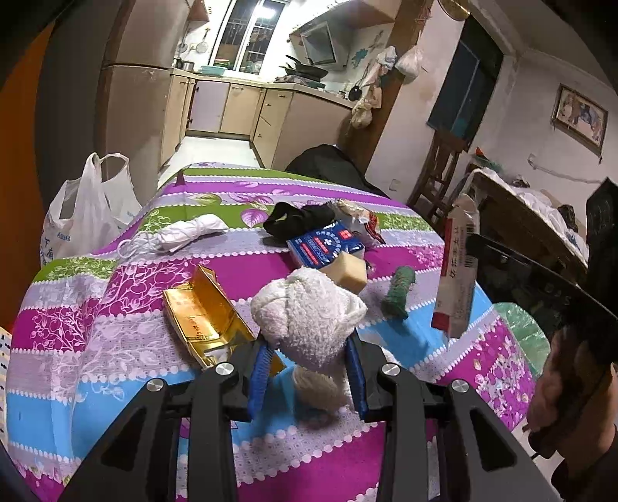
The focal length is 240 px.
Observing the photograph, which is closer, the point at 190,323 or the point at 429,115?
the point at 190,323

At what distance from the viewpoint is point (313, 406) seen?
0.490 feet

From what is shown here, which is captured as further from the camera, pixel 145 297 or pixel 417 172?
pixel 417 172

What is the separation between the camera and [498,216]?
0.921 meters

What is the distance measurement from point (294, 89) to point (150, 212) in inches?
56.72

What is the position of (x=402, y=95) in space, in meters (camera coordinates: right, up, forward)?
(0.608, 1.093, 1.168)

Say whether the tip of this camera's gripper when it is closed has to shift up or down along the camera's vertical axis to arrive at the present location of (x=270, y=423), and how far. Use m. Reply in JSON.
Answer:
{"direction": "down", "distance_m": 0.076}

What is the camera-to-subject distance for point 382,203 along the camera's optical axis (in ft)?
1.783

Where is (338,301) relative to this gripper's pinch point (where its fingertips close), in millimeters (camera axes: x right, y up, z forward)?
(13, 18, -27)

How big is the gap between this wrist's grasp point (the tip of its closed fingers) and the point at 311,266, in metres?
0.116

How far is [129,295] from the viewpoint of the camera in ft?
0.548

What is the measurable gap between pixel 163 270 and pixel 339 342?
0.625ft

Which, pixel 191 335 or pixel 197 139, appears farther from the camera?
pixel 197 139

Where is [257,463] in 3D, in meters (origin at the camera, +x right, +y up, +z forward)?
(-0.033, -0.129, 0.109)

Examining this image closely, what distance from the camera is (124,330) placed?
0.144m

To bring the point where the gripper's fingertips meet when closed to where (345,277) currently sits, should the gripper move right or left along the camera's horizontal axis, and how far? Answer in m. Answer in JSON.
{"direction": "right", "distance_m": 0.033}

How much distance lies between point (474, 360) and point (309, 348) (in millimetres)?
269

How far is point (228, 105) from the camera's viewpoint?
2269mm

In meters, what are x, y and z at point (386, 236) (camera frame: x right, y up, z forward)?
(0.140, 0.049, 0.409)

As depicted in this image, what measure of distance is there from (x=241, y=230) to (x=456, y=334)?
26.6 cm

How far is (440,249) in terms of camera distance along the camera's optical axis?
1.482 feet

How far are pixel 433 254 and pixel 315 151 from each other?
4.159 ft

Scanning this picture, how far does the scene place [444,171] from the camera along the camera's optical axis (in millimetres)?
1681

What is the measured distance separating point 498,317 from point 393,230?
0.896 ft

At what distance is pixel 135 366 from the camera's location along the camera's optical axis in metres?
0.128

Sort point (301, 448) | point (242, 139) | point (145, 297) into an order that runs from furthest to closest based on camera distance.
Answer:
1. point (242, 139)
2. point (145, 297)
3. point (301, 448)

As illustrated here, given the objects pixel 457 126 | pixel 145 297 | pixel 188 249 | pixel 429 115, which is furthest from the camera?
pixel 457 126
